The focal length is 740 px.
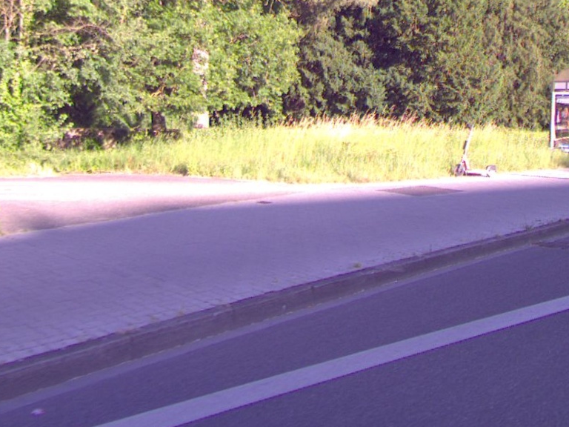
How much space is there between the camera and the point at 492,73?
48926mm

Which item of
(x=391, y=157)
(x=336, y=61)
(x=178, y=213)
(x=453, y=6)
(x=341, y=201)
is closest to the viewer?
(x=178, y=213)

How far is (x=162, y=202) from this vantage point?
10675 mm

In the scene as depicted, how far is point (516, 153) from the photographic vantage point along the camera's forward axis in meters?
19.9

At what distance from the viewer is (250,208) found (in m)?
10.5

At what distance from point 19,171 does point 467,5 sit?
41.2 metres

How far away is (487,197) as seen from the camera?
1288 centimetres

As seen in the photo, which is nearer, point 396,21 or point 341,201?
point 341,201

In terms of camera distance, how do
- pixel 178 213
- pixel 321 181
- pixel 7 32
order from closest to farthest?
pixel 178 213 → pixel 321 181 → pixel 7 32

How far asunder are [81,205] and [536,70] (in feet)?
166

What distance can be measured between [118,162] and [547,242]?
11820 millimetres

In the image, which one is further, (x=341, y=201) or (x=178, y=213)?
(x=341, y=201)

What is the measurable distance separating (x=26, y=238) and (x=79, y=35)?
11163 mm

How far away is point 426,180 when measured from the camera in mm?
15333

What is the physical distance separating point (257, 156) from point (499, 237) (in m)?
7.63

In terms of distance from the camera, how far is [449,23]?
50.9 m

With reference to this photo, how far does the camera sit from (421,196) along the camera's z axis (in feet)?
41.1

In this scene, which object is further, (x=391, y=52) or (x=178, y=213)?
(x=391, y=52)

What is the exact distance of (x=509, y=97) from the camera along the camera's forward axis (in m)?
56.1

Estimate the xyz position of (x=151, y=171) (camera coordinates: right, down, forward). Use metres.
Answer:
(-2.94, -0.90, 16.15)

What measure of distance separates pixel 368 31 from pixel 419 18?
4.83 m

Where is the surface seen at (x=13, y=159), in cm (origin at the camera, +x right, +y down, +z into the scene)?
(-639, -122, 1701)

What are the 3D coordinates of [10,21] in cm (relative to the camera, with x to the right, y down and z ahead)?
(-784, -528, 2026)
